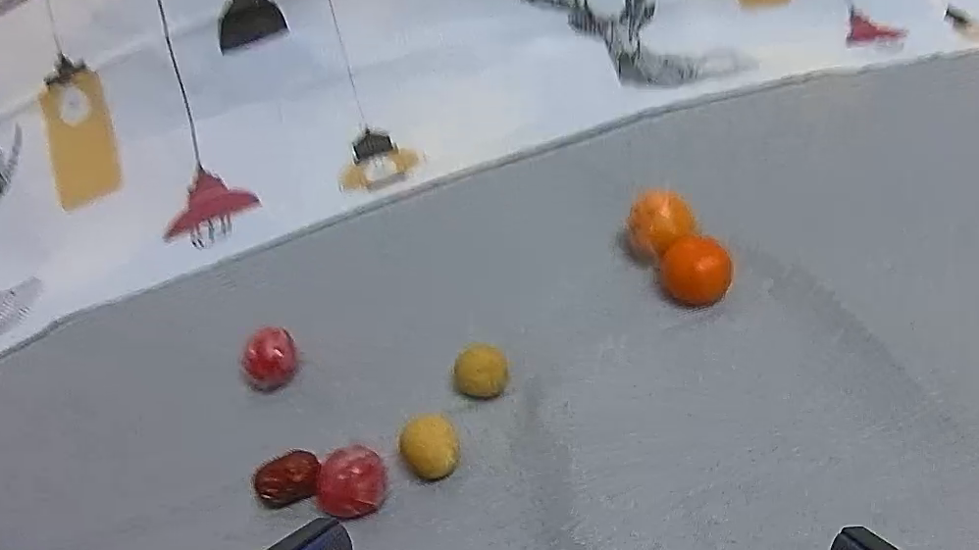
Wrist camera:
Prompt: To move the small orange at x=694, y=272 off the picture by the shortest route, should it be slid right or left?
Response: Right

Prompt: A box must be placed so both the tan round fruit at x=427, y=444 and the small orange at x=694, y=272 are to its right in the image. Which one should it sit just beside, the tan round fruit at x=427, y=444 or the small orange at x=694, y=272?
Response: The tan round fruit

